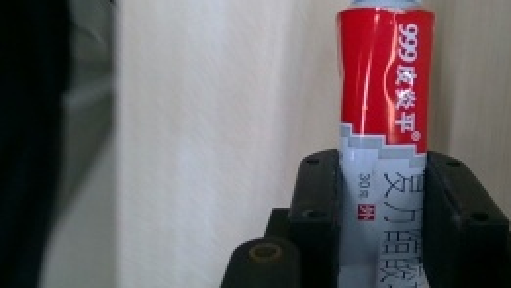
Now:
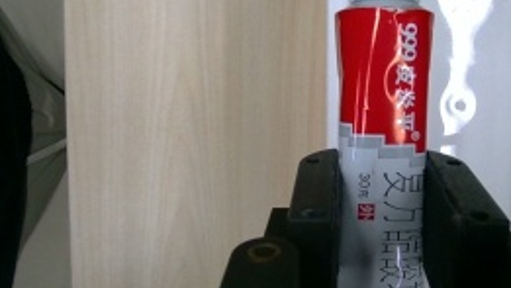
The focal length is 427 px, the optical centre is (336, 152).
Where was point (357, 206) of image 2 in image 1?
moved
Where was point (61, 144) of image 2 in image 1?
[113, 80]
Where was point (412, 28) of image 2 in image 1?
moved
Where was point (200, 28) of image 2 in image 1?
out of view
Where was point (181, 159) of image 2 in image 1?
[323, 97]
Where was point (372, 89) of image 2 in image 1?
moved
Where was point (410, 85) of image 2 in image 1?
moved
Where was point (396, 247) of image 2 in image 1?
moved
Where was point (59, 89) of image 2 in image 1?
out of view
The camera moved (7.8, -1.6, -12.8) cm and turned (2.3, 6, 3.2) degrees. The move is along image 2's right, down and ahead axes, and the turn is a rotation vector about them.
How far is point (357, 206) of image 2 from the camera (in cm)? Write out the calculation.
Same point in image 1: it moved, so can't triangulate
Depth ≈ 9.3 cm
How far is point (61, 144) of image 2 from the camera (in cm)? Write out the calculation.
Same point in image 1: (113, 80)
Lens distortion: small
Without the rotation = (113, 80) rotated by (-2.3, -6, -3.2) degrees = (51, 108)
Shift in y = 108 − 144 = -36 px
Pixels from centre = 108 − 152 = -44 px
Depth = (focal length × move down − pixels from centre × move ahead) ÷ shift = (427 × (-1.6) − (-44) × (-12.8)) ÷ (-36) = (-683.2 − 563.2) ÷ (-36) = -1246.4 ÷ (-36) = 34.6 cm
